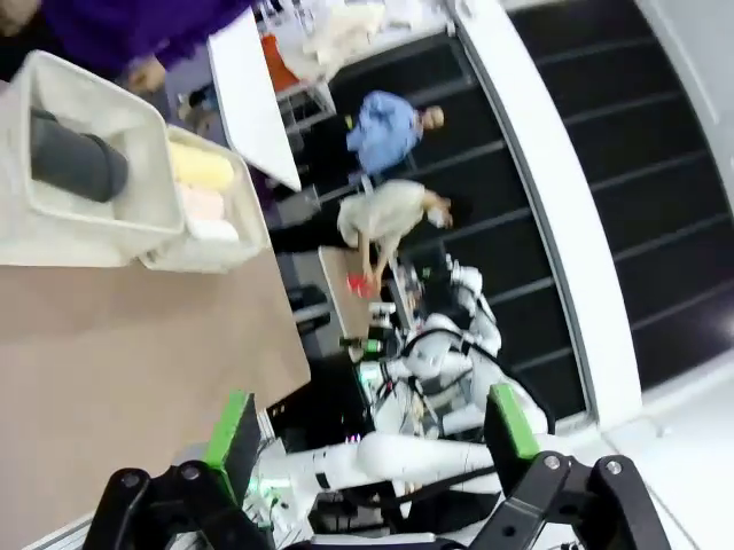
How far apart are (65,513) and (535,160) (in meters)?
4.50

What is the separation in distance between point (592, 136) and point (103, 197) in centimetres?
450.5

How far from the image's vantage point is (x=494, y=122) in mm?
4204

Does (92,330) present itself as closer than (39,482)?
No

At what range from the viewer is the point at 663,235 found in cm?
360.2

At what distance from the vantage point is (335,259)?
7.503 ft

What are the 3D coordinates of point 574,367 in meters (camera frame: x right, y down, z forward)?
(2.315, 0.948, 4.163)

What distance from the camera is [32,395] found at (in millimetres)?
356

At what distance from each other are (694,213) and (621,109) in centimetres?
140.2

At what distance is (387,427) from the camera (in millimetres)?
2145

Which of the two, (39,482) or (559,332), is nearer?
(39,482)

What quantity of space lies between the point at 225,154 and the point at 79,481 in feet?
2.25

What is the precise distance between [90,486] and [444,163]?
449.1 cm

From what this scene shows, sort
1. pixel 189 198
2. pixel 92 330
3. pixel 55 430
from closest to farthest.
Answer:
pixel 55 430, pixel 92 330, pixel 189 198

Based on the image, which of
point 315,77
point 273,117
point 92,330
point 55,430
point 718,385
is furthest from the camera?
point 718,385

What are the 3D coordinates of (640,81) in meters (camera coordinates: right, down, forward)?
(3.077, -2.243, 3.543)

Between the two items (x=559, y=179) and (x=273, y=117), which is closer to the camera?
(x=273, y=117)

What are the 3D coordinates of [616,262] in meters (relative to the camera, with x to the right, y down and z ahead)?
(2.598, -0.198, 3.770)

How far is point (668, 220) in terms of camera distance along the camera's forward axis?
3.58 meters

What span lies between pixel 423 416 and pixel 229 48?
2.68m

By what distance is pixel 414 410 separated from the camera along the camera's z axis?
2827mm

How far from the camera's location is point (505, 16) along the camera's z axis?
3.89 m

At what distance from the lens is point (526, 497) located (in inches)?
3.27
